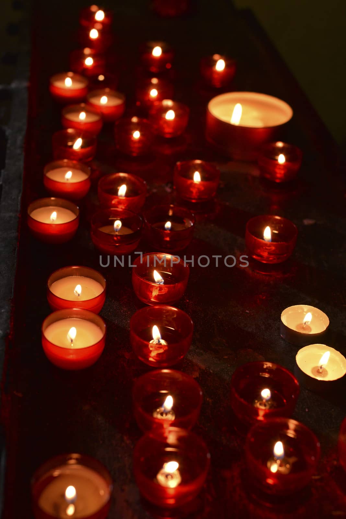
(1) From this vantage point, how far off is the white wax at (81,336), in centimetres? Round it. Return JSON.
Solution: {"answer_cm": 66}
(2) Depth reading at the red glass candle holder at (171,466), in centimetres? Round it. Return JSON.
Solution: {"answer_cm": 58}
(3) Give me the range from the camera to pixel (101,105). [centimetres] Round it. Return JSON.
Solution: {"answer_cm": 98}
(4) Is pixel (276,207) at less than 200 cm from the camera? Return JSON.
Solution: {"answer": true}
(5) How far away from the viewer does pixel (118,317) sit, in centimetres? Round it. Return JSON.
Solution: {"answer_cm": 70}
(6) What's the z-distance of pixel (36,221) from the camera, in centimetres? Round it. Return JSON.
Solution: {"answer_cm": 76}
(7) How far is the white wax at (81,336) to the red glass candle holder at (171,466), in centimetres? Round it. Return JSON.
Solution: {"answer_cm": 13}
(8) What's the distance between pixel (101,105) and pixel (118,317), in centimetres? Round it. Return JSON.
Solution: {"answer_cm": 36}
